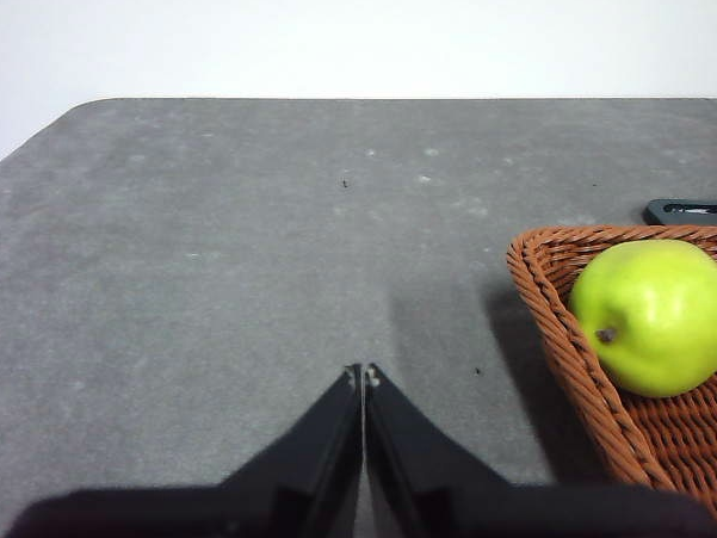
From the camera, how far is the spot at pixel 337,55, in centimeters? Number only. 70.7
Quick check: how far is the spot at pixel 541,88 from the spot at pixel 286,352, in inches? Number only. 23.6
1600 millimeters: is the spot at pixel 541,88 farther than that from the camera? no
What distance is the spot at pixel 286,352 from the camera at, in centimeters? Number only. 31.1
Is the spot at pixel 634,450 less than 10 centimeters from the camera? no
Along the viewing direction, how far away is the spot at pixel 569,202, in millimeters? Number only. 481
